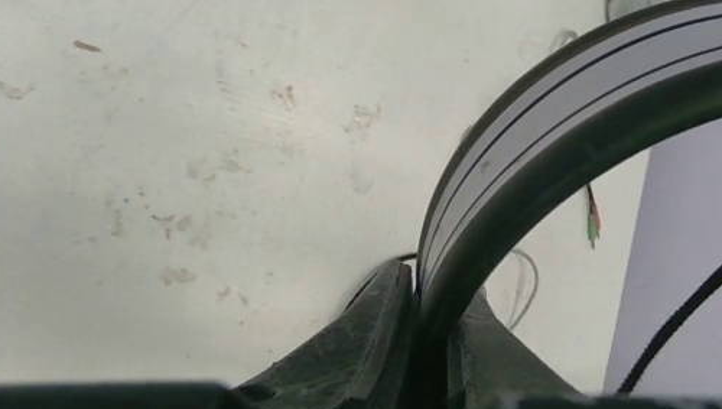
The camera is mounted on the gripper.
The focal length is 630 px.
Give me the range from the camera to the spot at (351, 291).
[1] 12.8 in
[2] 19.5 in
[2] 19.5 in
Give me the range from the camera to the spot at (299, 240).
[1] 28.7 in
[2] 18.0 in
[2] 18.0 in
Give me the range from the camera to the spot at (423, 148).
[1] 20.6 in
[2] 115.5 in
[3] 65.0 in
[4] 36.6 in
[1] 20.6 in
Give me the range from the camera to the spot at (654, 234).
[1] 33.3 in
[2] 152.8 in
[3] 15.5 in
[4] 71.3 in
[1] 33.3 in
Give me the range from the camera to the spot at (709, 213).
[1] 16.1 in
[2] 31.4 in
[2] 31.4 in
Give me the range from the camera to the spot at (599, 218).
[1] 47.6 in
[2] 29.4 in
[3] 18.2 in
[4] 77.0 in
[2] 29.4 in
